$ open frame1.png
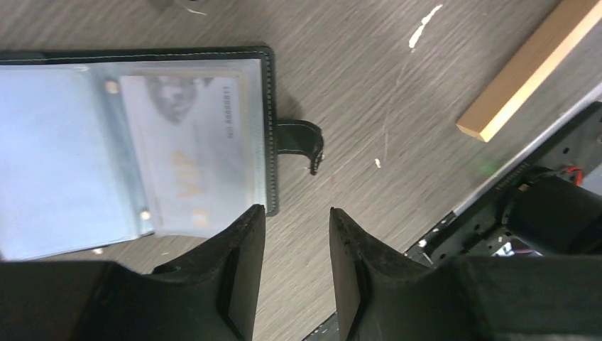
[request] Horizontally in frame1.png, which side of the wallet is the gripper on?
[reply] Right.
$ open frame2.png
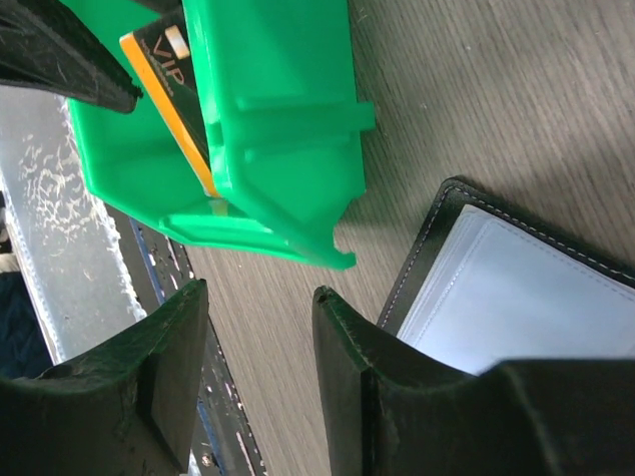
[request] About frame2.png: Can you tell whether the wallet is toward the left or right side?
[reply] Right.
